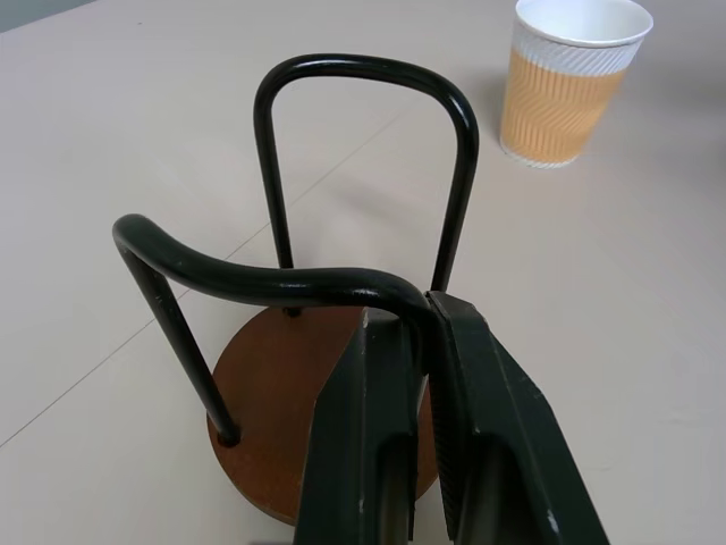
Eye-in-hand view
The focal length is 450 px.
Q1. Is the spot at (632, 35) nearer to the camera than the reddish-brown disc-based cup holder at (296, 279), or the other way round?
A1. the reddish-brown disc-based cup holder at (296, 279)

